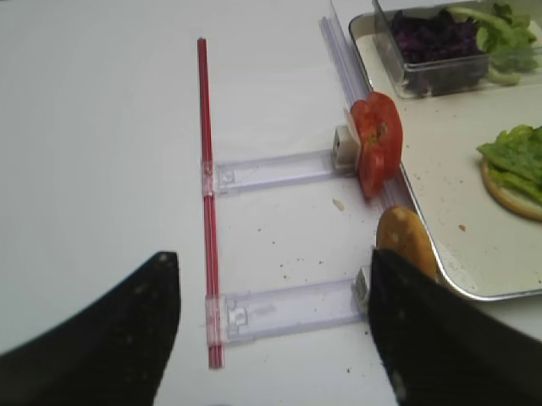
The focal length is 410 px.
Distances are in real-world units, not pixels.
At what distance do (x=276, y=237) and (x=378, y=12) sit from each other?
12.17 inches

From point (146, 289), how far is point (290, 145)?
353 mm

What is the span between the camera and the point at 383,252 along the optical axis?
0.371 feet

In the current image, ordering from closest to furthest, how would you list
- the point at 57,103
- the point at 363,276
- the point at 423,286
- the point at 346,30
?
the point at 423,286 < the point at 363,276 < the point at 57,103 < the point at 346,30

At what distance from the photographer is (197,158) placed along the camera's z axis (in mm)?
432

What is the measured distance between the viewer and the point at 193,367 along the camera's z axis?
0.318 meters

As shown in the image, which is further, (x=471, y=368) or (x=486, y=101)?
(x=486, y=101)

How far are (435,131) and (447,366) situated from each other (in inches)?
15.62

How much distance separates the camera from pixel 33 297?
0.356 metres

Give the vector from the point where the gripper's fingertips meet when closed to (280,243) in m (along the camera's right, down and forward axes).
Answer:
(0.007, 0.026, 0.252)

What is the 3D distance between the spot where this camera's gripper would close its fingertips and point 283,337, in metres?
0.226

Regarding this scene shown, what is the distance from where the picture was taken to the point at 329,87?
0.483 m

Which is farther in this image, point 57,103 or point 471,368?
point 57,103

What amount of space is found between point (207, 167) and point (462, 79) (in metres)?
0.289

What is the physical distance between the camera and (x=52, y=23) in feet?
1.907

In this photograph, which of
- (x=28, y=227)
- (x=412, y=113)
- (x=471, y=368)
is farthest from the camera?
(x=412, y=113)

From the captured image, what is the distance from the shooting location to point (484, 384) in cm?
6.0

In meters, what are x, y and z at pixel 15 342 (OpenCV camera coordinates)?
(-0.206, 0.128, 0.336)

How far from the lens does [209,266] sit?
363 mm

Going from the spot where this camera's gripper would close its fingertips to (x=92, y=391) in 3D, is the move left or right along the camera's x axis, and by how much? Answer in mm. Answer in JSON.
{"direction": "left", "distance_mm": 29}

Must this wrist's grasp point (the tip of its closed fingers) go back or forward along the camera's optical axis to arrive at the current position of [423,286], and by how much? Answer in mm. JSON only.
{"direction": "back", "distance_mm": 28}

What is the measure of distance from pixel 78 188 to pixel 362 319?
0.299 m

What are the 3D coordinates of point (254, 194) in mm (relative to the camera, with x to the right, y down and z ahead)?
(-17, 11, 404)

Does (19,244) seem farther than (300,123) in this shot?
No

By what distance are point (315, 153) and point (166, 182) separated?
0.154m

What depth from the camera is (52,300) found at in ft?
1.161

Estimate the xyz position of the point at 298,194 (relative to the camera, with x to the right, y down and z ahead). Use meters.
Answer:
(0.026, 0.012, 0.401)
